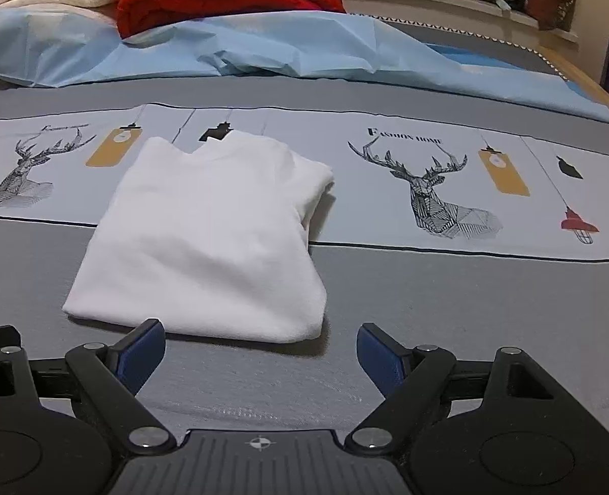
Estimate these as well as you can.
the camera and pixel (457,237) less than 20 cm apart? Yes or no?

no

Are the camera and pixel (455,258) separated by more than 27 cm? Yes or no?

yes

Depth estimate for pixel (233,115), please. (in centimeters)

approximately 61.1 cm

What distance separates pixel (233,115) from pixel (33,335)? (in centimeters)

approximately 46.7 cm

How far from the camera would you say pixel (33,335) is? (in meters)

approximately 0.297 m

